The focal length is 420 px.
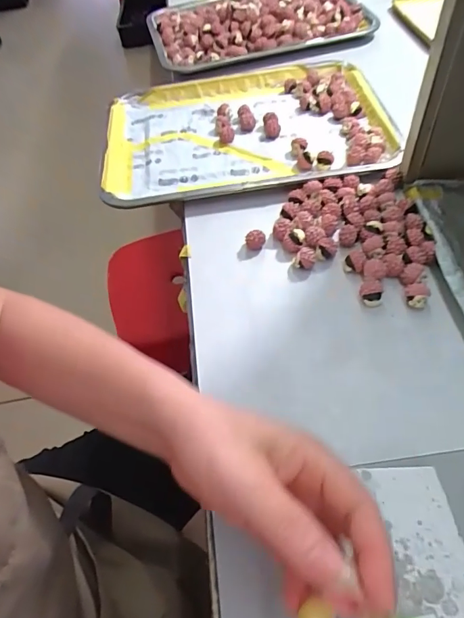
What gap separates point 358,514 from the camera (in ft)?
0.658

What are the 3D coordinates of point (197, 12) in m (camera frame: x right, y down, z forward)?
(-0.069, -0.601, 0.861)

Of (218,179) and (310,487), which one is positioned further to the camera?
(218,179)

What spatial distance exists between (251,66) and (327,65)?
0.414 ft

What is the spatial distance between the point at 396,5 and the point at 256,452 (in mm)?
911

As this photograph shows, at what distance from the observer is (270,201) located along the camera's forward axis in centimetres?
47.0

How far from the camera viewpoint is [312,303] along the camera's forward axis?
0.387m

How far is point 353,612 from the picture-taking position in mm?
182

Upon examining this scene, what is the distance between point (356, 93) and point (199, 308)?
0.385 metres

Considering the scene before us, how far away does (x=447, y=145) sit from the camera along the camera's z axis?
446 mm

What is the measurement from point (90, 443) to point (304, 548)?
1.439ft

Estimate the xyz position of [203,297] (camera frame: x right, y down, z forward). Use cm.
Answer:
(-2.8, -1.1, 41.3)

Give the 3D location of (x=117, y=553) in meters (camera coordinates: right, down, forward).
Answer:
(-0.122, 0.261, 0.453)

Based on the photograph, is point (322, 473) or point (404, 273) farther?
point (404, 273)

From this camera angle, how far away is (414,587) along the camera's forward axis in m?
0.238

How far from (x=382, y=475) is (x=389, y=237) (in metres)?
0.223

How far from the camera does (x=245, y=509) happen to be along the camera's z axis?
0.202 m

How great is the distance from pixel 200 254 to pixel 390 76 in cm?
50.0

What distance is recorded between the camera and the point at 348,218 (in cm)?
42.3

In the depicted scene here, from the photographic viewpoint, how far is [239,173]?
0.516m

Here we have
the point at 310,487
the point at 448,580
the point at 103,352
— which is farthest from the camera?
the point at 103,352

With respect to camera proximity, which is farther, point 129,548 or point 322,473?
point 129,548

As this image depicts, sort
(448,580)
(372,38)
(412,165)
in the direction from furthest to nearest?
(372,38) > (412,165) > (448,580)
